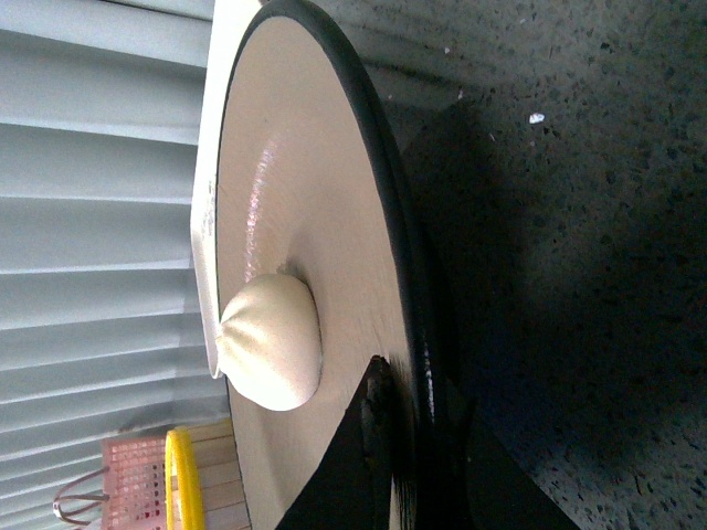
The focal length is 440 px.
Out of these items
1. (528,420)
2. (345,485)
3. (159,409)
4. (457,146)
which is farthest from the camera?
(159,409)

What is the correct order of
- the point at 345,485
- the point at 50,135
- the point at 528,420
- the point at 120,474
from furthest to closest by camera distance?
the point at 120,474
the point at 50,135
the point at 528,420
the point at 345,485

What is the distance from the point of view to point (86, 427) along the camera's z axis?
1162mm

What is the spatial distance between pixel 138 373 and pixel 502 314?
1.091 meters

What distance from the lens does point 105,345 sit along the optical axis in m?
0.905

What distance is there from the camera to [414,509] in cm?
7.6

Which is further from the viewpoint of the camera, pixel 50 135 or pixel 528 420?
pixel 50 135

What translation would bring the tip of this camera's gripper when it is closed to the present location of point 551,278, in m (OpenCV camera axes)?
(0.043, -0.020, 0.011)

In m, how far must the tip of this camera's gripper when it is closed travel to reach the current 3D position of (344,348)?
0.049

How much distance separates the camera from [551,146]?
0.361 feet

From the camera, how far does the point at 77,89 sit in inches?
20.14

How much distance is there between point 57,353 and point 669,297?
1033mm

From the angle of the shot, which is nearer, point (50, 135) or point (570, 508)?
point (570, 508)

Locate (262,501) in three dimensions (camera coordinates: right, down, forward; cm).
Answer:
(-4.8, 12.1, 22.9)

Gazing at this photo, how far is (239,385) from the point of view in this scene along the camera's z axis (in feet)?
0.553

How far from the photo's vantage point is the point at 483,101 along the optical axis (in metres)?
0.130

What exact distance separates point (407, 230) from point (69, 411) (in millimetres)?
1261

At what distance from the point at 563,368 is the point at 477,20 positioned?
103 millimetres

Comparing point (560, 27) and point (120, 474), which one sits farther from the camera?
point (120, 474)

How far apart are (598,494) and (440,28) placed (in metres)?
0.144

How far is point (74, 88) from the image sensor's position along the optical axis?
0.510 m

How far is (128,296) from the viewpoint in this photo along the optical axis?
816 mm

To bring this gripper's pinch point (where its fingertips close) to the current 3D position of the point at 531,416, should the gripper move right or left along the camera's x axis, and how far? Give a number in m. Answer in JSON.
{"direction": "right", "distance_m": 0.041}

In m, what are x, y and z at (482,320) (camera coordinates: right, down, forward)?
(0.039, 0.016, 0.135)

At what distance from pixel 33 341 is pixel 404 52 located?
0.930m

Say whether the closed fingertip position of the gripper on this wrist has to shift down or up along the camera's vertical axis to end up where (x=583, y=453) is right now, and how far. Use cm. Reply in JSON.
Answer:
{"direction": "down", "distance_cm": 2.2}

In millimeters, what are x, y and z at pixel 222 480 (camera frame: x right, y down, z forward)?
(-103, 166, 343)
